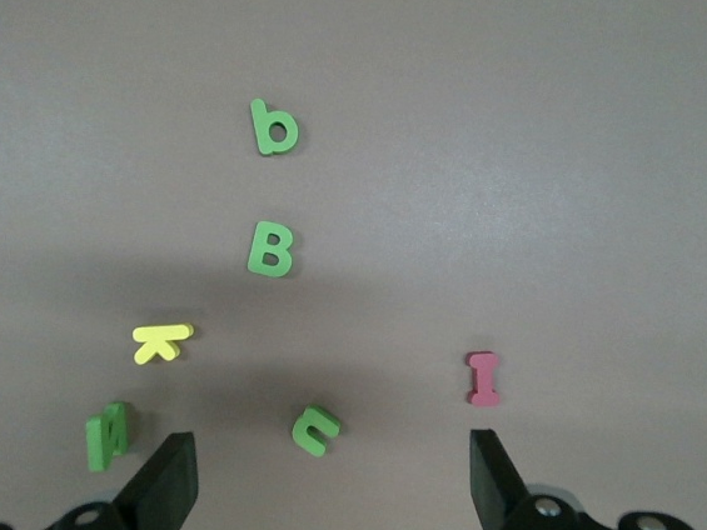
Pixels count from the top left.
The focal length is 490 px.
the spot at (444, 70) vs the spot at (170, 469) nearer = spot at (170, 469)
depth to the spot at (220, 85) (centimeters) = 28.6
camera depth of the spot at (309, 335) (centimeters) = 29.2
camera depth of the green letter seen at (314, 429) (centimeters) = 29.5
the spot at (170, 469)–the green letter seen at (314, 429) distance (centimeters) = 17.3
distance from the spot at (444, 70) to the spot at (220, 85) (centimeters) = 13.2
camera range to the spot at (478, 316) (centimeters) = 28.9
